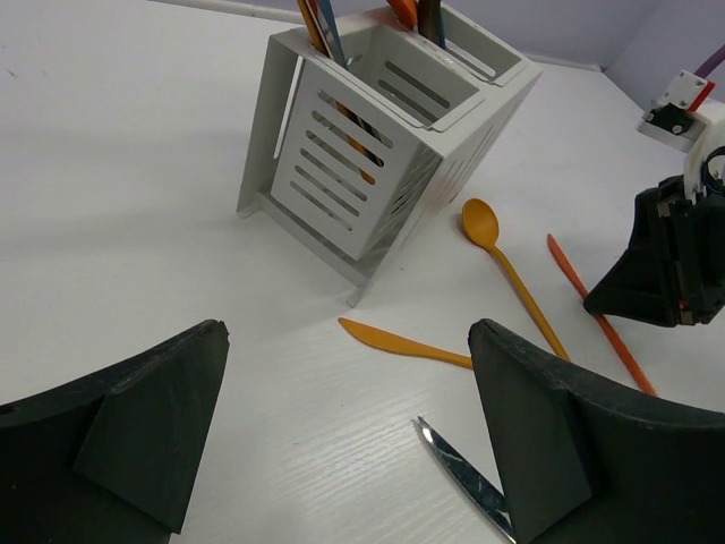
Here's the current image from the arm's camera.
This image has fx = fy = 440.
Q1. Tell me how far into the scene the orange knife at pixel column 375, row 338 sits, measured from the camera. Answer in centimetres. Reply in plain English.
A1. Around 28.9 cm.

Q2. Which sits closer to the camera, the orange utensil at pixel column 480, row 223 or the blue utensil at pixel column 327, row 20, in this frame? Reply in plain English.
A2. It looks like the blue utensil is nearer.

